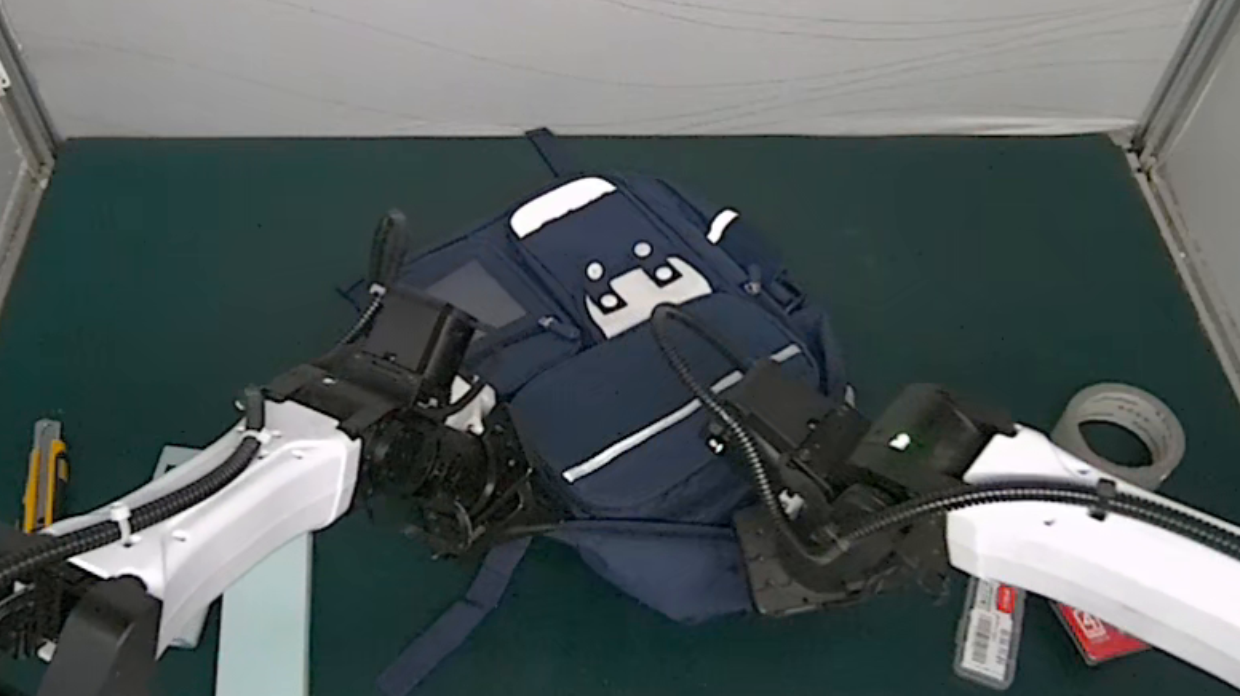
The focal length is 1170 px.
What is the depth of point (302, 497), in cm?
59.6
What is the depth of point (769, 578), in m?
0.729
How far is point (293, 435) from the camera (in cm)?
60.8
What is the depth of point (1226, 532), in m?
0.496
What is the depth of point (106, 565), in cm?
48.1
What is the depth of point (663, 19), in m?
1.167
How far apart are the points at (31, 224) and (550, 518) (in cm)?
67.5
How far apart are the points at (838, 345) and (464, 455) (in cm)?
36.1
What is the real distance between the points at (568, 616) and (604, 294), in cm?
28.8
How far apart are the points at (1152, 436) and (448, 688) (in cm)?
63.0
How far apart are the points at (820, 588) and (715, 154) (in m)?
0.605
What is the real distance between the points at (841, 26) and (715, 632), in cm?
60.4
